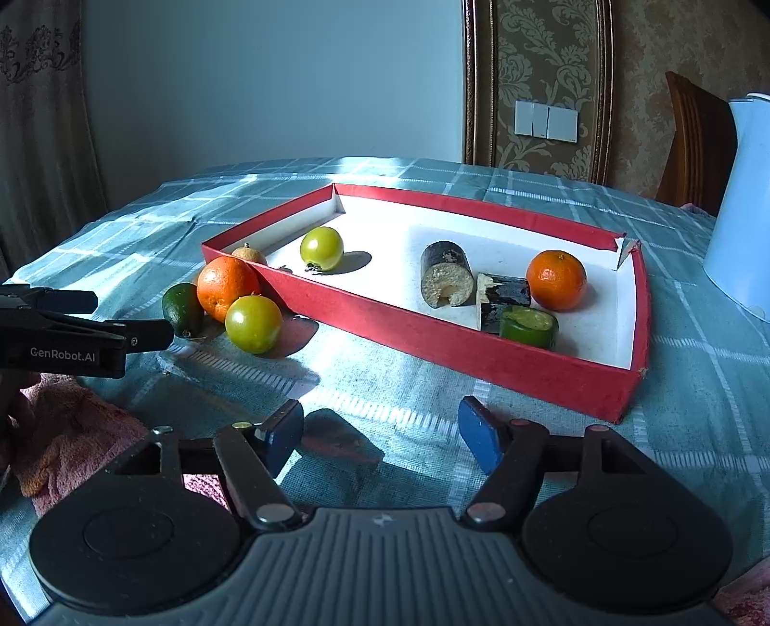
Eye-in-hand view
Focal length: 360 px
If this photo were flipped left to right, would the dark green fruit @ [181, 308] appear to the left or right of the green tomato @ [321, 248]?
right
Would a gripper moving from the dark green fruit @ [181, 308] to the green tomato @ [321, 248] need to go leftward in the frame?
no
